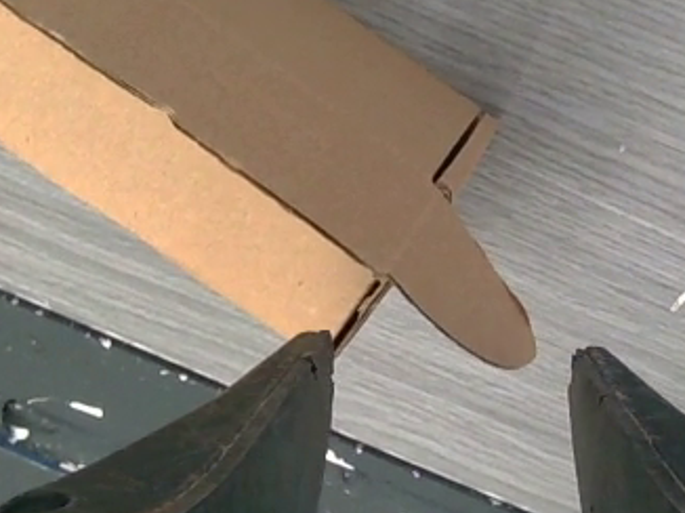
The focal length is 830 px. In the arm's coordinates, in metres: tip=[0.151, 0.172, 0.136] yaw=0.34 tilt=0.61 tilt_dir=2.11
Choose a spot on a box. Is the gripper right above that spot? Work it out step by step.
Box: at (89, 83)
Spot straight below the gripper: (508, 214)
Error right in the image: about -0.078 m
Error up in the image: about 0.048 m
Image right, in the arm's axes = (cos(yaw), sin(yaw)) = (cos(0.34), sin(0.34)) = (0.943, 0.333)
Image up, in the arm's axes = (-sin(yaw), cos(yaw)) = (-0.333, 0.943)
Move = error right * image right + error up * image up = -0.078 * (0.943, 0.333) + 0.048 * (-0.333, 0.943) = (-0.090, 0.019) m
Target = tip + move = (0.151, 0.172) + (-0.090, 0.019) = (0.061, 0.191) m
Length of the move = sqrt((-0.090)^2 + 0.019^2) = 0.092 m
Lined up (within 0.02 m)? 0.092 >= 0.02, so no
